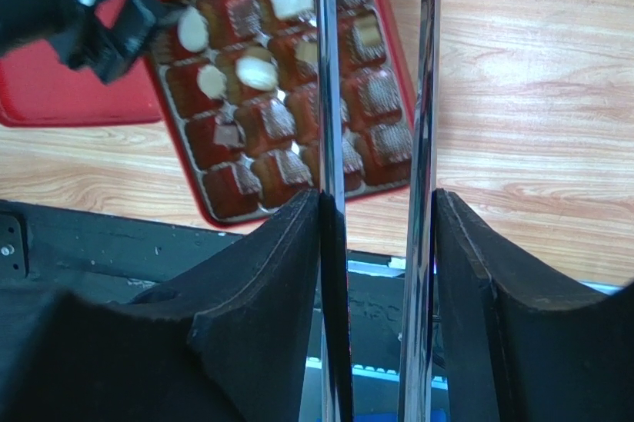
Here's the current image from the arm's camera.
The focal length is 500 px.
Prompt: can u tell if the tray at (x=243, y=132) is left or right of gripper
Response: Left

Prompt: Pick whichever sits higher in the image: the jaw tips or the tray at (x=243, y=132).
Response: The tray at (x=243, y=132)

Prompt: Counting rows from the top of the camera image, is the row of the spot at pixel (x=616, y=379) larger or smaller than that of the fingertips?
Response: Larger

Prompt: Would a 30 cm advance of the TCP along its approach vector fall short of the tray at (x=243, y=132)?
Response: No

